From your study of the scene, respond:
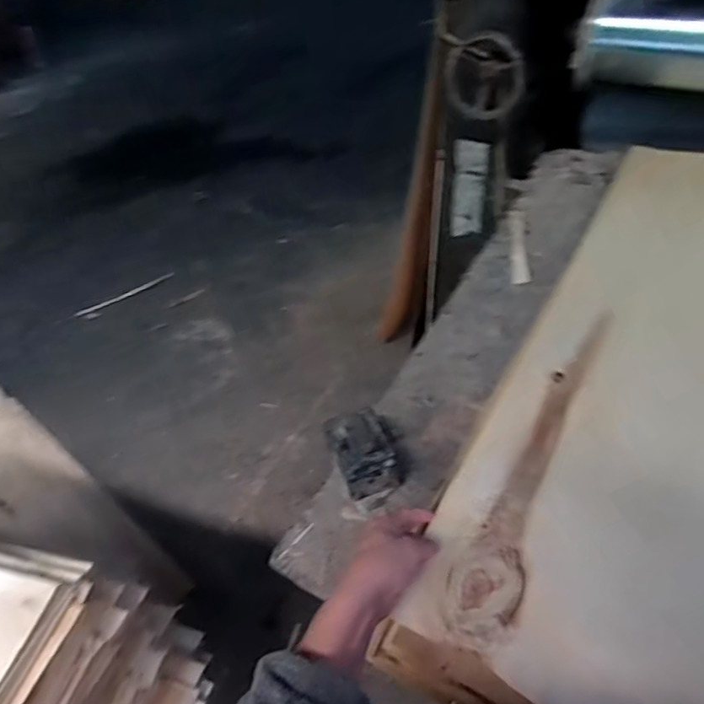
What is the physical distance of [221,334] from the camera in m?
2.04

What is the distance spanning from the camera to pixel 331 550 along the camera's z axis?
65.2 cm

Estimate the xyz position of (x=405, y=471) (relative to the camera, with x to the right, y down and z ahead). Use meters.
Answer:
(0.075, 0.166, 0.720)

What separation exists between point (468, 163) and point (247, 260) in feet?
4.66

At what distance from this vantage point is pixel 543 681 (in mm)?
432

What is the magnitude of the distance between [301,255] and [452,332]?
1.65 metres

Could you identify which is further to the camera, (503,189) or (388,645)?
(503,189)

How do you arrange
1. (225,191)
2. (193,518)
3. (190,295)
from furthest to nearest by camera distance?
(225,191) → (190,295) → (193,518)

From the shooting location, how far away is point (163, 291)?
2.30 m

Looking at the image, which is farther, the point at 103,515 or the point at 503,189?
the point at 103,515

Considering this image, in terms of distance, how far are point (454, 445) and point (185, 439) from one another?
1201 millimetres

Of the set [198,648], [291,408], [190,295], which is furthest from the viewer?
[190,295]

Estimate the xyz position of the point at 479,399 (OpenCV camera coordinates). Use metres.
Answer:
(0.196, 0.073, 0.804)

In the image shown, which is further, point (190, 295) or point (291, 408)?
point (190, 295)

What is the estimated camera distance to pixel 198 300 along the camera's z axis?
87.00 inches

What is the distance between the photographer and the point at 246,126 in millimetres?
2516

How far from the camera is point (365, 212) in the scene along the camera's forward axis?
7.548 ft

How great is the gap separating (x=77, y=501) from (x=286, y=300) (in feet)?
3.39

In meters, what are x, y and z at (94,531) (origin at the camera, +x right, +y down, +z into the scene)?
(-0.724, 0.508, 1.496)

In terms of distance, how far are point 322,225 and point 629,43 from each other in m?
1.47

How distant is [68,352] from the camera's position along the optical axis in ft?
6.47

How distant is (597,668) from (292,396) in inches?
55.22

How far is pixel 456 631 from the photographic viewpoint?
17.86 inches
